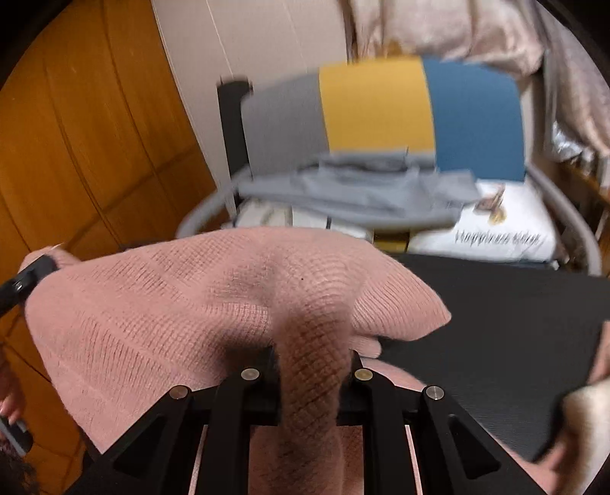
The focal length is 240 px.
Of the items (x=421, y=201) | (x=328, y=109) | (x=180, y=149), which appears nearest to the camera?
(x=421, y=201)

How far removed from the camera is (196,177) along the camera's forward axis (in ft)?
4.209

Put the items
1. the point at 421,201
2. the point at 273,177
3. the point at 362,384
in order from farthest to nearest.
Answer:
the point at 273,177, the point at 421,201, the point at 362,384

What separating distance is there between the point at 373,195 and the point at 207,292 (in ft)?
1.898

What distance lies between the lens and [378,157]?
63.5cm

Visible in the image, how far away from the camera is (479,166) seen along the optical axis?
585 millimetres

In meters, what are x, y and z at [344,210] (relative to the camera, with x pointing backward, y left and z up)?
(-0.632, -0.110, 0.156)

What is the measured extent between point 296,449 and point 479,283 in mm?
321

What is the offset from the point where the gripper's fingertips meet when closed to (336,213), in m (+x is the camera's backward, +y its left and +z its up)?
(-0.508, -0.086, 0.184)

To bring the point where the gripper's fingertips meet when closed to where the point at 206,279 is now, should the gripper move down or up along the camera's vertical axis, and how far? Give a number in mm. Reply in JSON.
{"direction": "up", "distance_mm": 29}

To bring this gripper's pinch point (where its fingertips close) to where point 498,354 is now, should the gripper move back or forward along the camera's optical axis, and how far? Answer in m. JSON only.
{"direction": "forward", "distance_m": 0.061}

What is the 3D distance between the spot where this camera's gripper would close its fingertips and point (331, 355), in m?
0.049

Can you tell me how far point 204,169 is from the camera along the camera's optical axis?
1340mm

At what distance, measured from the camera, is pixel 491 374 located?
178mm

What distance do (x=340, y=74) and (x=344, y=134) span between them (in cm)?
24.0

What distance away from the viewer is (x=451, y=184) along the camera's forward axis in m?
0.537

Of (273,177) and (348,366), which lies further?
(273,177)

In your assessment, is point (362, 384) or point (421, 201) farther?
point (421, 201)

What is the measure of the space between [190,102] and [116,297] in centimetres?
150.1

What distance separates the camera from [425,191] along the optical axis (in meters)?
0.571

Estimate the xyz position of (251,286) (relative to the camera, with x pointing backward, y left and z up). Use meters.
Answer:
(-0.124, 0.028, -0.011)

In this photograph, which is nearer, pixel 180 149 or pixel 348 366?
pixel 348 366

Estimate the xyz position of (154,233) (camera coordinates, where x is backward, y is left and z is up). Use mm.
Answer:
(-1041, 787, 175)

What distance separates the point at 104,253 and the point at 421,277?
117.6cm

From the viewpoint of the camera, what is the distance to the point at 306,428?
0.072 meters

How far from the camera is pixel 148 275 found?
0.114 metres

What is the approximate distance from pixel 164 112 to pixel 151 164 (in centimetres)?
33.8
